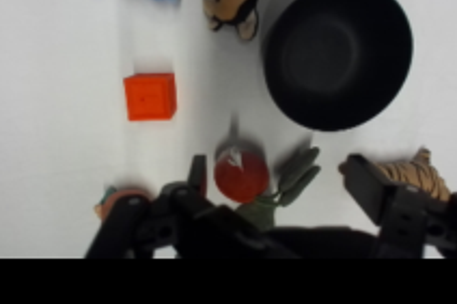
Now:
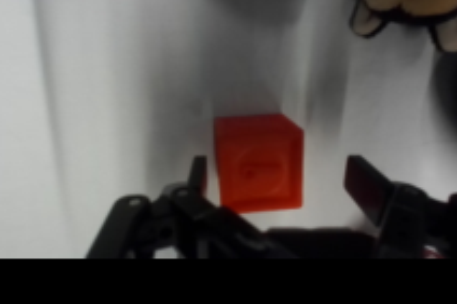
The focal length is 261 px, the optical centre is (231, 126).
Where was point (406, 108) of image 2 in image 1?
[247, 72]
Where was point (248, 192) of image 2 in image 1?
[143, 109]
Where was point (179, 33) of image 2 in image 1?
[114, 24]
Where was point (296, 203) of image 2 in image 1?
[168, 117]
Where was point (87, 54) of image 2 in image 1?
[64, 35]
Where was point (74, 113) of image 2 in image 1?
[57, 67]
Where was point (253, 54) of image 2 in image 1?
[155, 38]
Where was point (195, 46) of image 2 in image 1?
[123, 32]
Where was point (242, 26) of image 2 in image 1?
[148, 22]
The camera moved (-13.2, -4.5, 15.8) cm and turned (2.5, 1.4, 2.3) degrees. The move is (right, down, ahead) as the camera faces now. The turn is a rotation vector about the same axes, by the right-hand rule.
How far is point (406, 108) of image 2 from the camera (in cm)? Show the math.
Match in image 1: (247, 72)
Lens distortion: small
Corrected for the turn = (247, 72) rotated by (-2.5, -1.4, -2.3) degrees = (239, 83)
Disparity in x = 239 - 406 = -167 px
Pixels from centre = 239 - 231 = 8 px
Depth = (focal length × move right - pixels from centre × move ahead) / disparity = (261 × (-13.2) - 8 × 15.8) / (-167) = (-3445.2 - 126.4) / (-167) = -3571.6 / (-167) = 21.4 cm
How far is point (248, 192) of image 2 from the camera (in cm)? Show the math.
Match in image 1: (143, 109)
Lens distortion: small
Corrected for the turn = (143, 109) rotated by (-2.5, -1.4, -2.3) degrees = (136, 124)
Disparity in x = 136 - 248 = -112 px
Pixels from centre = 136 - 231 = -95 px
Depth = (focal length × move right - pixels from centre × move ahead) / disparity = (261 × (-13.2) - (-95) × 15.8) / (-112) = (-3445.2 - (-1501)) / (-112) = -1944.2 / (-112) = 17.4 cm
